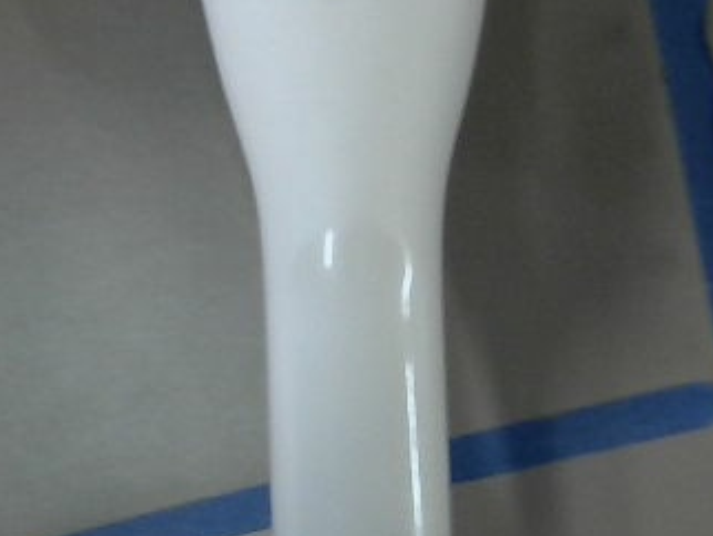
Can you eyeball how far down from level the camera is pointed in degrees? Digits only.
76

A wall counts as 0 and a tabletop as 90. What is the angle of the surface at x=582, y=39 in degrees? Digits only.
90

